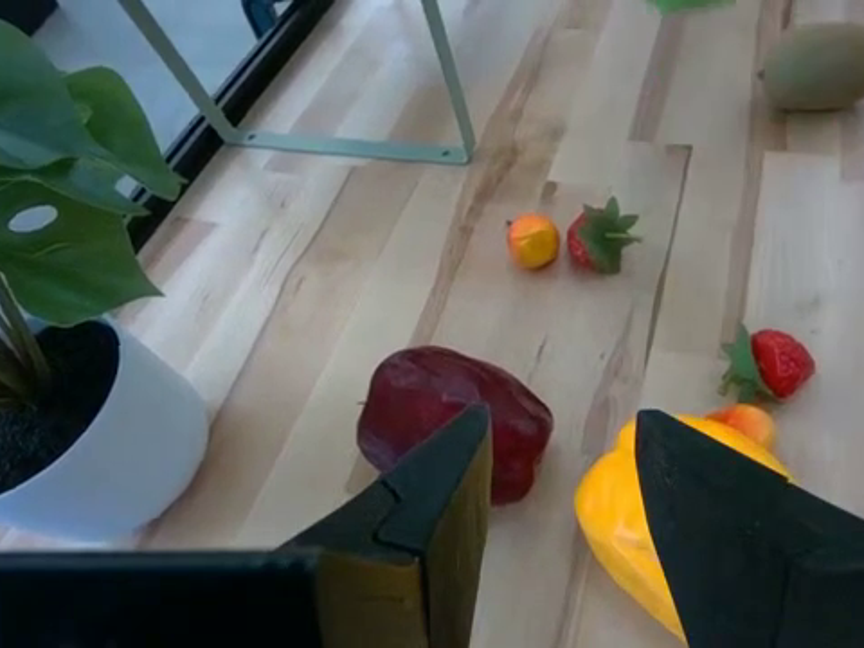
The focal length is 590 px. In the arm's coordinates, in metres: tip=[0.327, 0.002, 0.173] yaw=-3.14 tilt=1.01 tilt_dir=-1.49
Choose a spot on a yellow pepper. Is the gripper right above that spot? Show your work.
Yellow pepper: pixel (618, 517)
Spot straight below the gripper: (583, 617)
Gap right in the picture: about 0.015 m
Gap up in the picture: about 0.019 m
Picture right, in the arm's axes = (cos(yaw), sin(yaw)) = (cos(-3.14), sin(-3.14)) = (-1.000, -0.002)
Picture up, in the arm's axes = (-sin(yaw), cos(yaw)) = (0.002, -1.000)
Move = gap right * picture right + gap up * picture up = 0.015 * (-1.000, -0.002) + 0.019 * (0.002, -1.000) = (-0.015, -0.019) m
New position = tip + move = (0.327, 0.002) + (-0.015, -0.019) = (0.312, -0.017) m
Distance to move = sqrt((-0.015)^2 + (-0.019)^2) = 0.024 m
Lined up (within 0.02 m)? 0.024 >= 0.02, so no
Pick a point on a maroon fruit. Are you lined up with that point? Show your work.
Maroon fruit: pixel (411, 404)
Spot straight below the gripper: (583, 617)
Gap right in the picture: about -0.064 m
Gap up in the picture: about 0.069 m
Picture right, in the arm's axes = (cos(yaw), sin(yaw)) = (cos(-3.14), sin(-3.14)) = (-1.000, -0.002)
Picture up, in the arm's axes = (-sin(yaw), cos(yaw)) = (0.002, -1.000)
Move = gap right * picture right + gap up * picture up = -0.064 * (-1.000, -0.002) + 0.069 * (0.002, -1.000) = (0.064, -0.069) m
New position = tip + move = (0.327, 0.002) + (0.064, -0.069) = (0.391, -0.067) m
Distance to move = sqrt(0.064^2 + (-0.069)^2) = 0.094 m
Lined up (within 0.02 m)? 0.094 >= 0.02, so no
